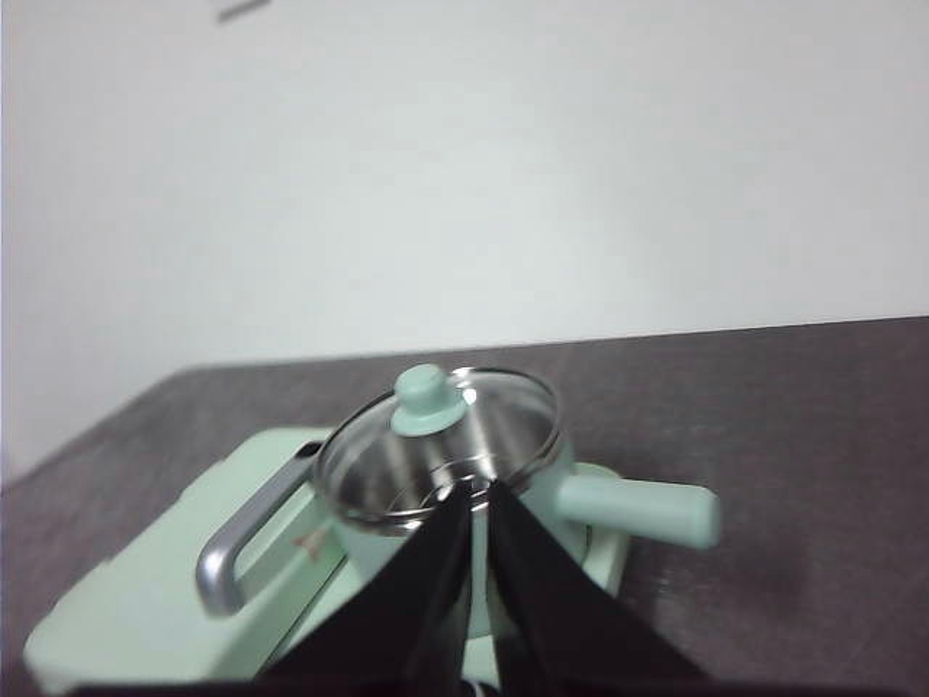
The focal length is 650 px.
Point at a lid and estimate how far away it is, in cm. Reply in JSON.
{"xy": [479, 427], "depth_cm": 44.6}
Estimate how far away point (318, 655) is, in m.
0.070
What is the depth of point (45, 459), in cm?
92.4
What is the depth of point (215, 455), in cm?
80.0
